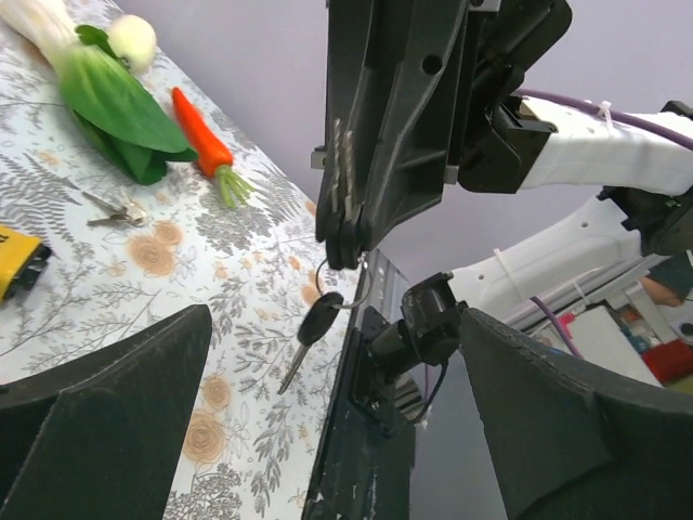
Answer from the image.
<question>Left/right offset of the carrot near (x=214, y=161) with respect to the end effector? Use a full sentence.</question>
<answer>The horizontal offset in the image from the tool tip to the carrot near (x=214, y=161) is 6.0 inches to the left.</answer>
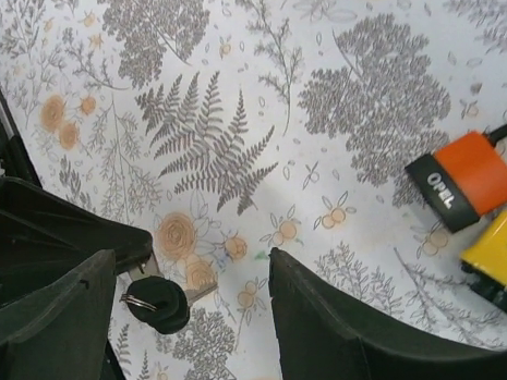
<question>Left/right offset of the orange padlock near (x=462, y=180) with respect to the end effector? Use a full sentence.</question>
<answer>The horizontal offset in the image from the tool tip to the orange padlock near (x=462, y=180) is 5.7 inches to the right.</answer>
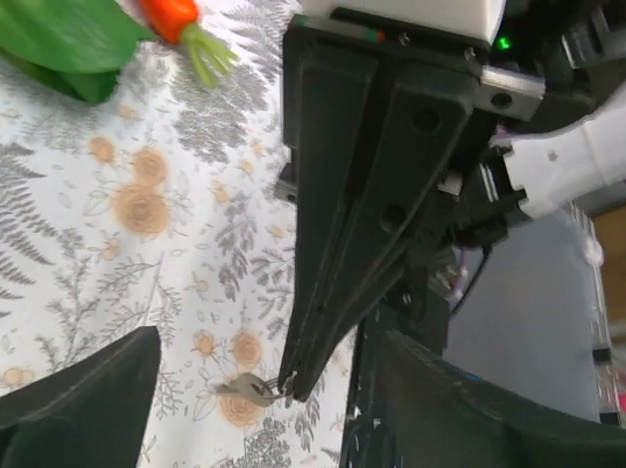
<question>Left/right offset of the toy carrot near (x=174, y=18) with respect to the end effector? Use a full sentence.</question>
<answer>The horizontal offset in the image from the tool tip to the toy carrot near (x=174, y=18) is 3.4 inches to the left.</answer>
